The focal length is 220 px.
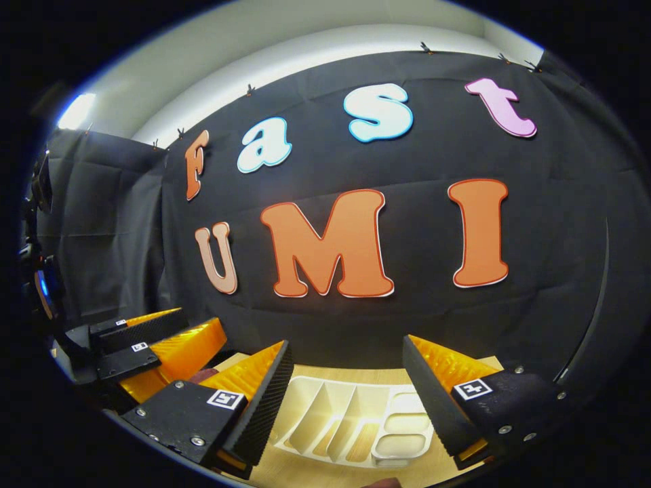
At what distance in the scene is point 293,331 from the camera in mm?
666

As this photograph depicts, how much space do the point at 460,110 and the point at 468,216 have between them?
0.34 m

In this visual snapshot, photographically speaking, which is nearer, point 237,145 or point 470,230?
point 470,230

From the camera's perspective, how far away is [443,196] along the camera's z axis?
17.20 inches

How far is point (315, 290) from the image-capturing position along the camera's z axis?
1.931 ft

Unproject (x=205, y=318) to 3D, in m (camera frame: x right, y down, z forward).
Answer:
(-0.587, 0.402, 0.880)

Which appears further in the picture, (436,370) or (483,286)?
(483,286)

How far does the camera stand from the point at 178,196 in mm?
833

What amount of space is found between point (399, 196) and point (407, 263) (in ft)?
0.58

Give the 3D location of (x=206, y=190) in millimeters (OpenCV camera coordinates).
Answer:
(-468, -238, 743)

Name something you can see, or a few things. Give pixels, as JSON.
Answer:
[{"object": "table", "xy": [308, 474]}]

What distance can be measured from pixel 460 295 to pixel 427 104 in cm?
58.7

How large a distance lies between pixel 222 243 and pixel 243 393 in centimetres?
71.6

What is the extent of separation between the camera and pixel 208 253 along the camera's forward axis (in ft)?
2.54

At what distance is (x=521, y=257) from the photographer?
1.260 ft

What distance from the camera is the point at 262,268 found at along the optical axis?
0.66 metres

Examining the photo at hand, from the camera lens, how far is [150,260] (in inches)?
30.17

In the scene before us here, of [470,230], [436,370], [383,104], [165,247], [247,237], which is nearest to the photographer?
[436,370]
